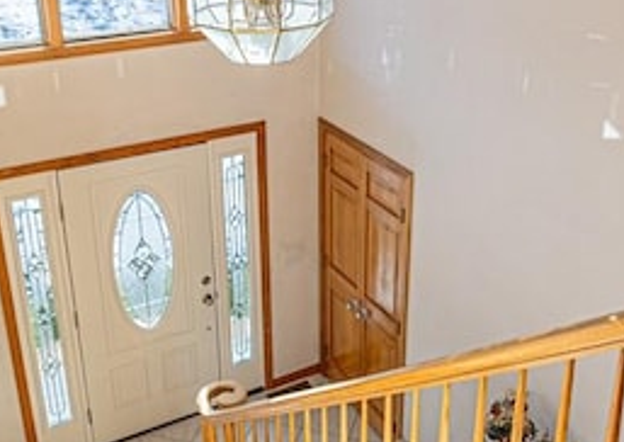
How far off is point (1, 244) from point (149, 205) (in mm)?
850

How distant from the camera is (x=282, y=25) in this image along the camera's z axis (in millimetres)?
2950

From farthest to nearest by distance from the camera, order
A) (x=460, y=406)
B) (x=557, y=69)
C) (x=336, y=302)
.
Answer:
1. (x=336, y=302)
2. (x=460, y=406)
3. (x=557, y=69)

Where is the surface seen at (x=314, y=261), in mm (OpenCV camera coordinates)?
(30, 268, 6205)

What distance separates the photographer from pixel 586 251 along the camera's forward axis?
12.0 ft

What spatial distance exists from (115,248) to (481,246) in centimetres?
236

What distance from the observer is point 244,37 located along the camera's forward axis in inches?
116

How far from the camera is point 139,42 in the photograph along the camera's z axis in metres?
5.06

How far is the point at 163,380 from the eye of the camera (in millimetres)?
6048

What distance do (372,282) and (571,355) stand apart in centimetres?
396

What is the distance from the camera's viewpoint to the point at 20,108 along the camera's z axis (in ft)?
16.1

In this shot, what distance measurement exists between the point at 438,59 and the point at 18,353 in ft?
9.87

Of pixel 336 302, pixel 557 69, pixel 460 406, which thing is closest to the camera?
pixel 557 69

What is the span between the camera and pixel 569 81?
141 inches

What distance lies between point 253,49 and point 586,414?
85.3 inches

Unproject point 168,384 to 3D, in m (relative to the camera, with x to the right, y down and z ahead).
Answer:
(-0.92, 1.07, 6.07)

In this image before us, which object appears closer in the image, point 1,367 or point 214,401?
point 214,401

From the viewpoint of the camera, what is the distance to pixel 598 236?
11.7 ft

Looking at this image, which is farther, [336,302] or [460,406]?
[336,302]

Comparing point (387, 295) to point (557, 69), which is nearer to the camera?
point (557, 69)

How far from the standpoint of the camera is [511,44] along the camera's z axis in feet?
12.7

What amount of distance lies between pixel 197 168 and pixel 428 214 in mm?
1576

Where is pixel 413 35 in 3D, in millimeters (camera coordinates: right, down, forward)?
(538, -977, 4573)
